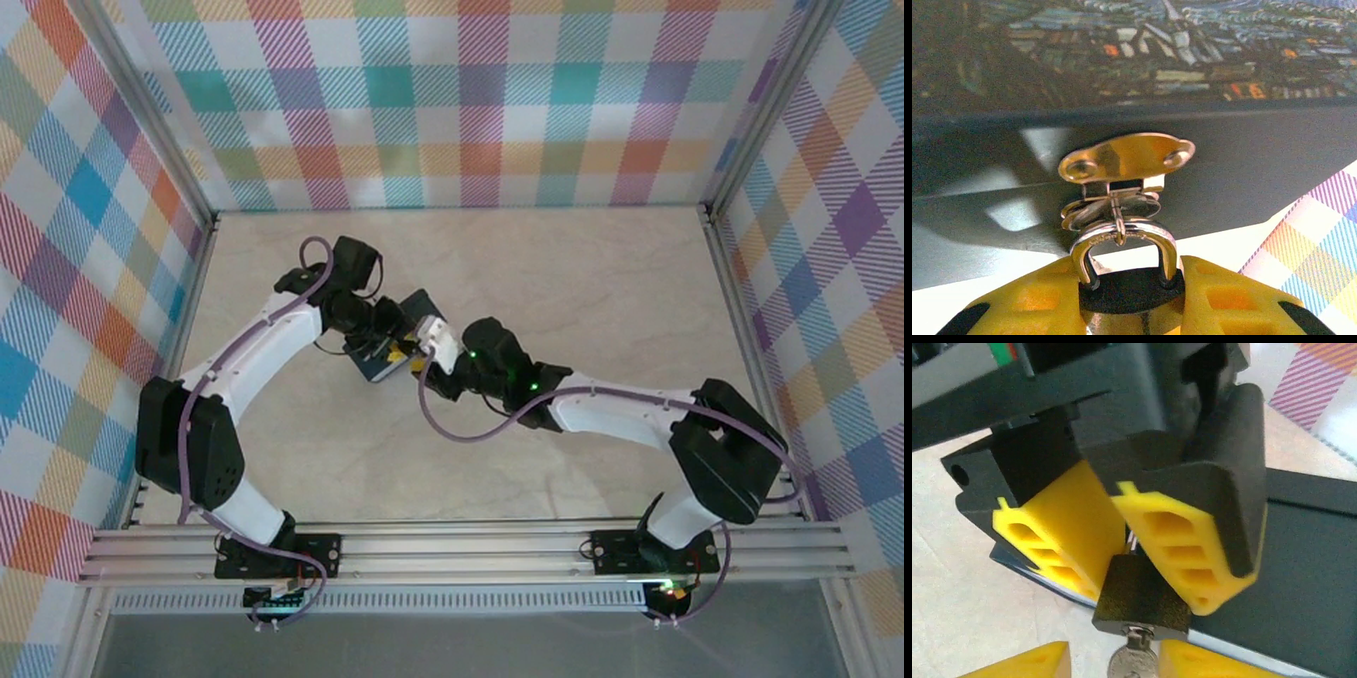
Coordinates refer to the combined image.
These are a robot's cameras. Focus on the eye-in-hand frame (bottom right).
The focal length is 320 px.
TCP approach distance the padlock located at x=1140, y=600 (centimeters) = 1.5
lateral correction for the padlock located at x=1140, y=600 (centimeters) = 0.8 to the right
